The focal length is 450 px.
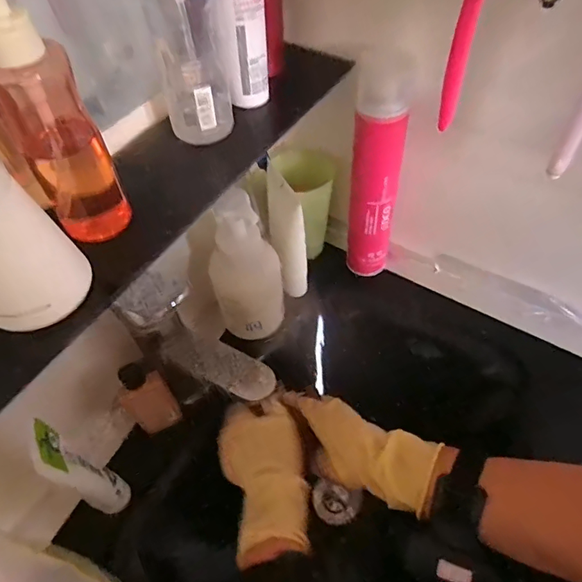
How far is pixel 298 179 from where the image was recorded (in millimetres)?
586

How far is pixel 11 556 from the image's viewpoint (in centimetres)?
26.3

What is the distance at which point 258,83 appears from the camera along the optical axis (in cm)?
39.0

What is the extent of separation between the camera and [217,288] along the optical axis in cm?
48.9

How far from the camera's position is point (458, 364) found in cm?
55.1

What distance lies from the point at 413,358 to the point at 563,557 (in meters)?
0.29

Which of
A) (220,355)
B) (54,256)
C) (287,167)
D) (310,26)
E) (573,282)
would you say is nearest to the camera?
(54,256)

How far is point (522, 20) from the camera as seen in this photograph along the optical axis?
0.35m

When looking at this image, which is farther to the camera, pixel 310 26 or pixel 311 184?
pixel 311 184

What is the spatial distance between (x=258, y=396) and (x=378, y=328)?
0.25 metres

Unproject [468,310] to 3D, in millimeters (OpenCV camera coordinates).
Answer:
(217, 25, 550)

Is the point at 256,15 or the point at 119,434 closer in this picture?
the point at 256,15

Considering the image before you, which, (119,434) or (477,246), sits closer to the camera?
(119,434)

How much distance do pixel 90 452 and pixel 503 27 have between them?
52.8cm

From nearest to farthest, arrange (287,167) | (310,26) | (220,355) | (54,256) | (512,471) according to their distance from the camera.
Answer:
(54,256), (512,471), (220,355), (310,26), (287,167)

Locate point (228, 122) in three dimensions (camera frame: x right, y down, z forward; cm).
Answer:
(-5.1, -13.7, 37.7)

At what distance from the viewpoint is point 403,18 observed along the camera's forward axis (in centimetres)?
39.1

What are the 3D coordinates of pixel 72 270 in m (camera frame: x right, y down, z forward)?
(-0.132, -0.012, 0.273)

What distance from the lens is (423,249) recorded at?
1.889 feet

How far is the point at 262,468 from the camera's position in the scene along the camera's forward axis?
1.257ft

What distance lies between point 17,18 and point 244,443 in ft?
1.12

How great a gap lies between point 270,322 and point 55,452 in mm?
261

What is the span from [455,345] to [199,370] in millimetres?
324
